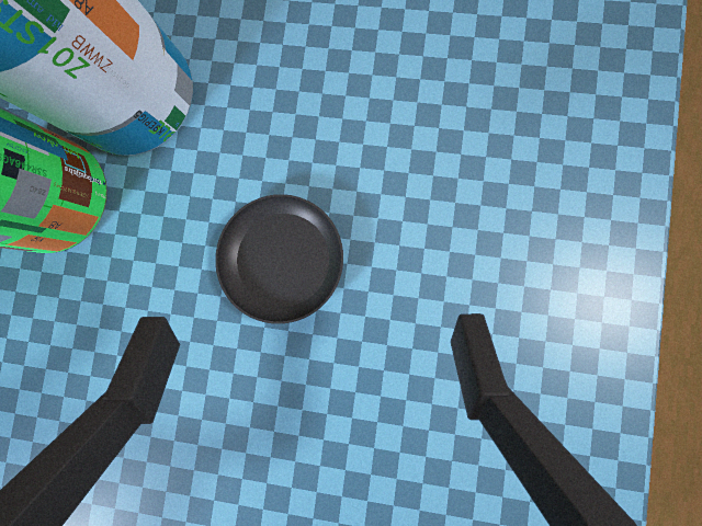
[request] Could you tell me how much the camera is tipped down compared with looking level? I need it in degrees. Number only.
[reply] 84
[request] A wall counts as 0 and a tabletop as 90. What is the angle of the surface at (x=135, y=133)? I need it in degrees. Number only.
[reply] 0
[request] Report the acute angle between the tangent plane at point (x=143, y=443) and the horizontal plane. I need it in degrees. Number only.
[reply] 0
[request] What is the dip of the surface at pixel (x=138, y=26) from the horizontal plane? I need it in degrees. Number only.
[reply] 90
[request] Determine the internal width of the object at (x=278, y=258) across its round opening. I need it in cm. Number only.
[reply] 6.6
